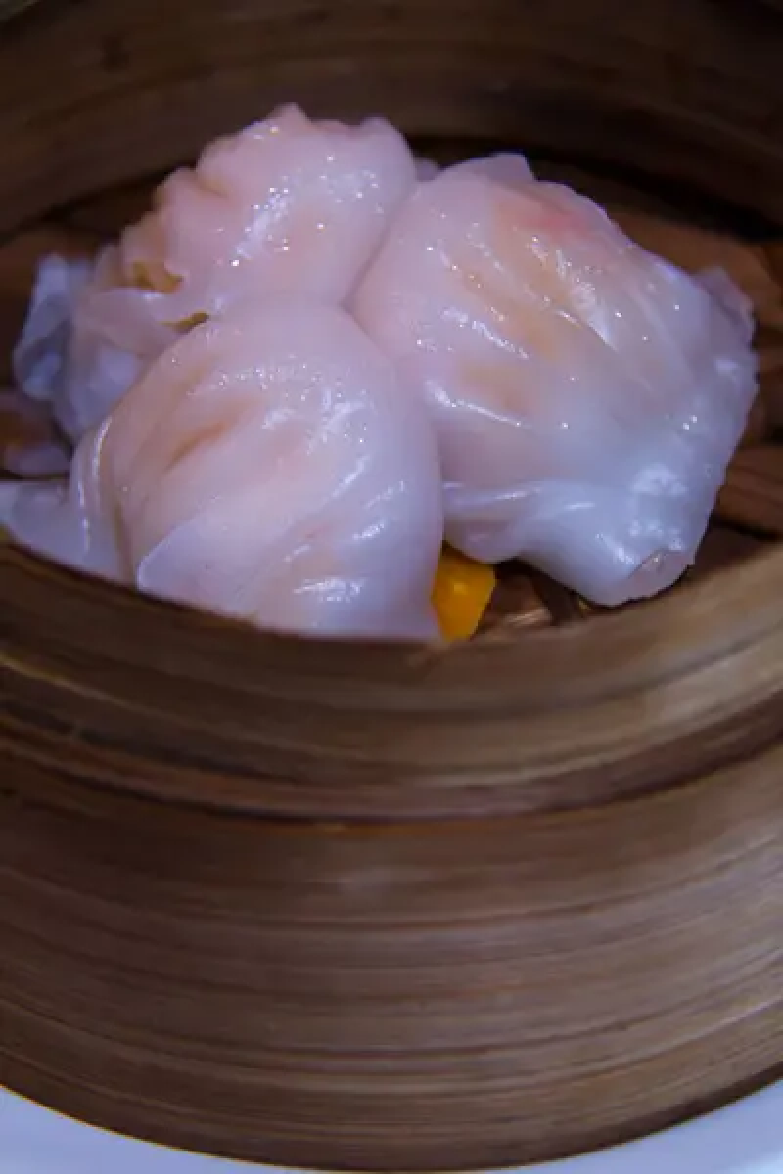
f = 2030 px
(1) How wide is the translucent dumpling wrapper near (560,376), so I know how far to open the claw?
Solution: Around 3.8cm across.
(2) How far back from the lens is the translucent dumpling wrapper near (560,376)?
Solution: Approximately 22.9cm.
